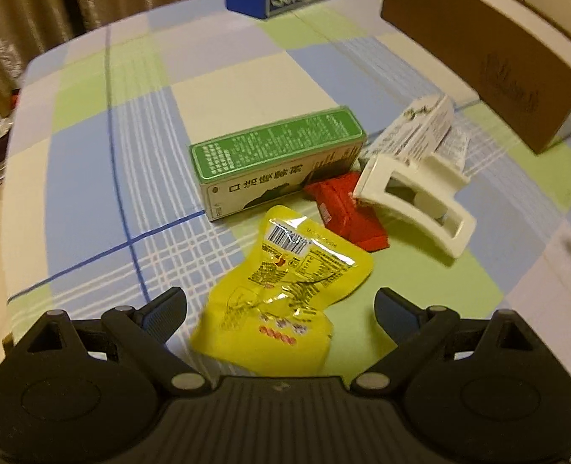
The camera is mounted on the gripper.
1. From the camera's viewpoint, is the red packet at pixel (348, 211) closer in than the point at (136, 353)? Answer in JSON.
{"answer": false}
2. Estimate how far the pouch at pixel (285, 293) lies from the red packet at pixel (348, 211) in the physical scene. I need it in inches. Answer in JSON.
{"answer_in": 2.8}
3. What's the distance between the point at (189, 70) and the point at (484, 280), in inches? Answer in JSON.
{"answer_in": 14.2}
